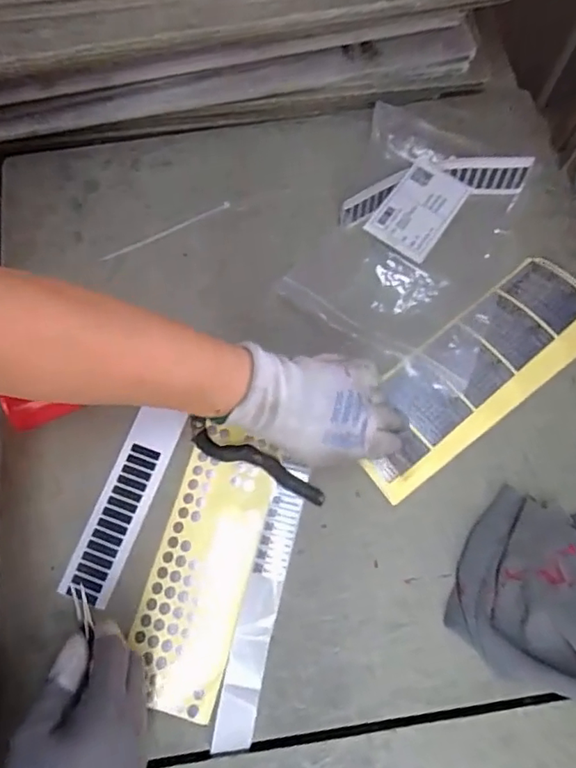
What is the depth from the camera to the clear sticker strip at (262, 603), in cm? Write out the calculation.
Edge pixels: (285, 490), (229, 752)
Physical size parallel to the image plane ≈ 22.5 cm
Size in the image = √((285 − 229)² + (752 − 490)²) = 268 px
Focal length ≈ 540 px
Distance = focal length × physical size ÷ size in the image = 540 × 22.5 ÷ 268 = 45.3 cm
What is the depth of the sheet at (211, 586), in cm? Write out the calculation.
Edge pixels: (230, 462), (157, 711)
Physical size parallel to the image plane ≈ 22.2 cm
Size in the image = √((230 − 157)² + (711 − 462)²) = 259 px
Distance = focal length × physical size ÷ size in the image = 540 × 22.2 ÷ 259 = 46.3 cm
